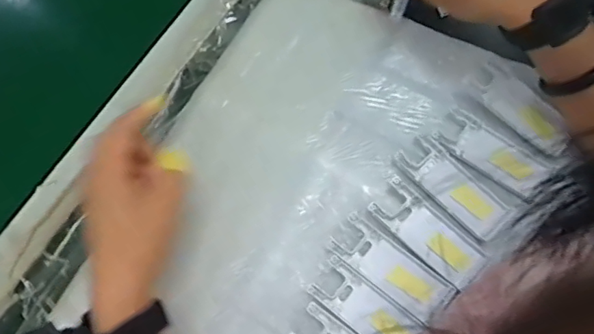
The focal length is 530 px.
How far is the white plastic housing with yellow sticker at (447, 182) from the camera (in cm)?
46.2
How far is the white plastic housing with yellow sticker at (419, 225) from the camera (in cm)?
44.9
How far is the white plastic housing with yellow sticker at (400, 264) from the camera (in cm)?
44.2
